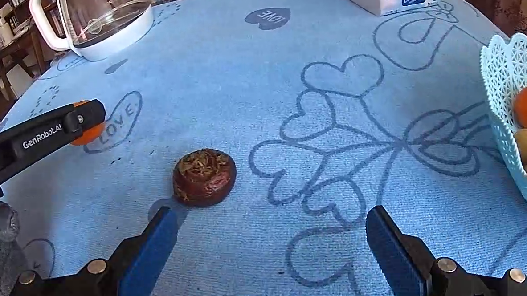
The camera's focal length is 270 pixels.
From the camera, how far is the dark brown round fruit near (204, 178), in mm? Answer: 158 mm or so.
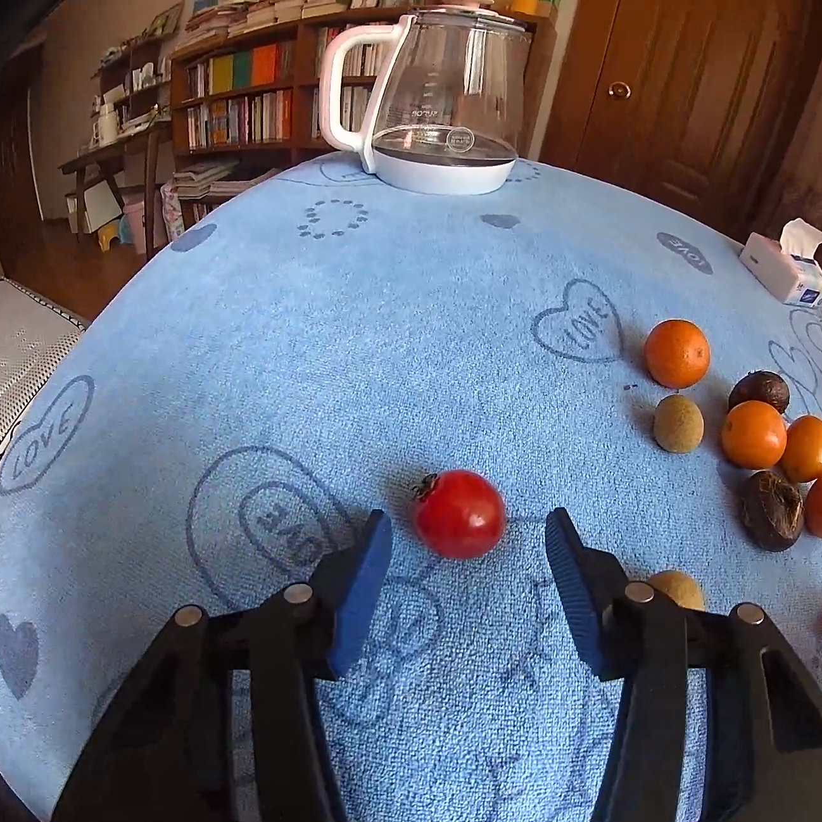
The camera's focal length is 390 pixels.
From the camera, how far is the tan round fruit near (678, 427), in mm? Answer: 159 mm or so.
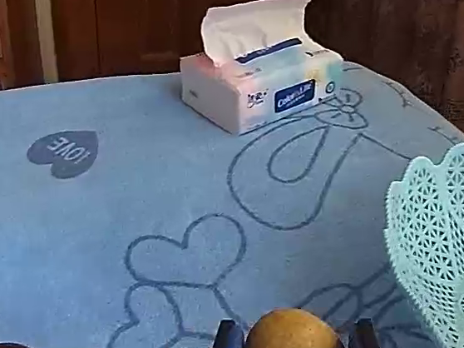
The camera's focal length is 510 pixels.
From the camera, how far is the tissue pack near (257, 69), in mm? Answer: 427 mm or so.
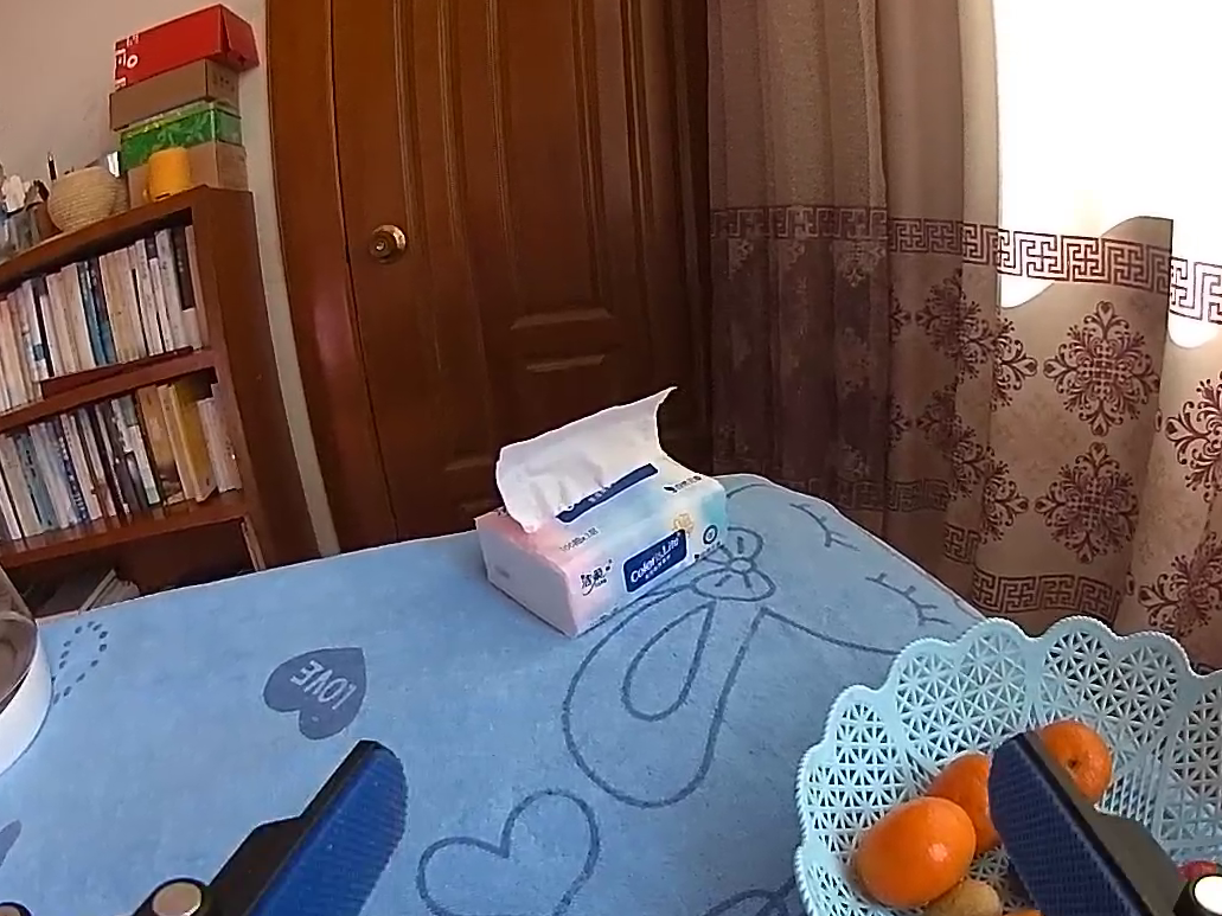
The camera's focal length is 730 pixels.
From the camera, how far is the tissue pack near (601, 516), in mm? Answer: 408 mm or so.
